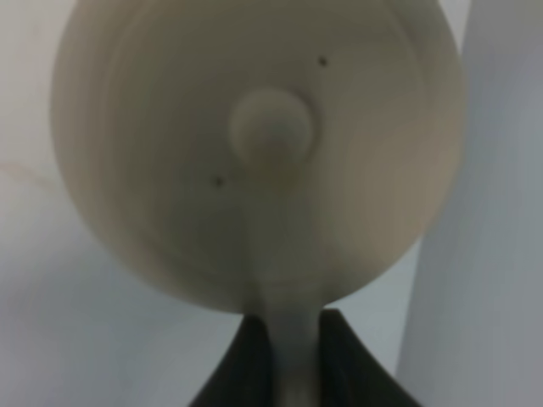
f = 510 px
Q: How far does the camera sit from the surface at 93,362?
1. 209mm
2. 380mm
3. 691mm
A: 1
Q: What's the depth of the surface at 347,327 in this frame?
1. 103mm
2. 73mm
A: 1
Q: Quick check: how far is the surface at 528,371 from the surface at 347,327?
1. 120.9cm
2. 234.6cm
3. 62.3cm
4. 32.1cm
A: 4
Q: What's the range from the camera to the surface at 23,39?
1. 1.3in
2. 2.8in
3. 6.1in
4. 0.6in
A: 3
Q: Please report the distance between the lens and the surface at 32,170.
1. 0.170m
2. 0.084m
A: 1
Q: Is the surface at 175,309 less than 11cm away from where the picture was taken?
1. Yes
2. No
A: 2
